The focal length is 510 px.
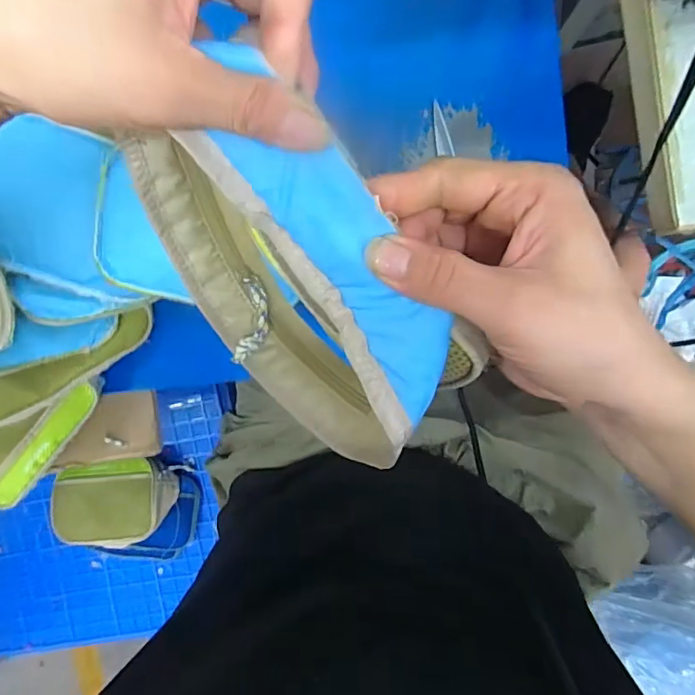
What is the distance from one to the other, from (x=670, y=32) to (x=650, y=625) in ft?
2.941

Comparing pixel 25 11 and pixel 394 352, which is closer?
pixel 25 11

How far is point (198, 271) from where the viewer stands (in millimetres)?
323

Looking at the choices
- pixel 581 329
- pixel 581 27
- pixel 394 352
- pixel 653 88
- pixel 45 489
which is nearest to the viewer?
pixel 581 329

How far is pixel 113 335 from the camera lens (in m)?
0.485

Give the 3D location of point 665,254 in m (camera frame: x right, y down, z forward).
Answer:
(0.532, -0.157, 0.853)

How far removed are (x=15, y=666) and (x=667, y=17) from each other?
1.772m

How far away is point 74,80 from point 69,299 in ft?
1.164

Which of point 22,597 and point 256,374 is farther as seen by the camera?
point 22,597

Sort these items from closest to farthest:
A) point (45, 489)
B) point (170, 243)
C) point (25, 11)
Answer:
point (25, 11)
point (170, 243)
point (45, 489)

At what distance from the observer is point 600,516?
501 mm

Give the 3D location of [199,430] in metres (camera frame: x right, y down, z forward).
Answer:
(-0.254, 0.141, 0.869)

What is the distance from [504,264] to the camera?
0.209 metres

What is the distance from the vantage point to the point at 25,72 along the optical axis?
151 mm

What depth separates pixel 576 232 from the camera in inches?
7.63

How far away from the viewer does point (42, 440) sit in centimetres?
50.0

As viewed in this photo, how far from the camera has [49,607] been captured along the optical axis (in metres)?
0.920

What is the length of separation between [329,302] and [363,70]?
459 millimetres

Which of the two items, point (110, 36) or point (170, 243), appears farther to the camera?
point (170, 243)

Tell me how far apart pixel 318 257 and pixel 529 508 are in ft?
1.326

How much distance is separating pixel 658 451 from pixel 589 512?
295 millimetres

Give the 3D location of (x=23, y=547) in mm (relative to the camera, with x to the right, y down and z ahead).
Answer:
(-580, 357, 905)

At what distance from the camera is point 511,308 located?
187mm
